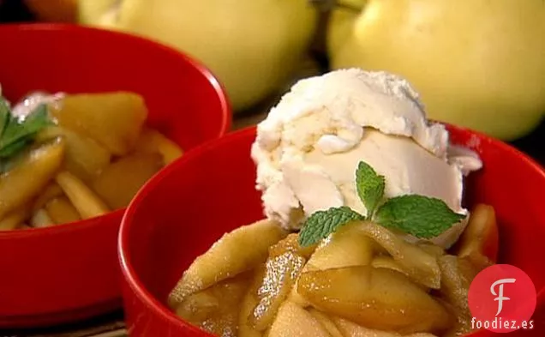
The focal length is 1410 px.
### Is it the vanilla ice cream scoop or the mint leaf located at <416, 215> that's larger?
the vanilla ice cream scoop

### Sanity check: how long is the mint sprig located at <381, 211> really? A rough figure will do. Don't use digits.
four centimetres

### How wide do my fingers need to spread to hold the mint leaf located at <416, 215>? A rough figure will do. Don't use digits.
one centimetre

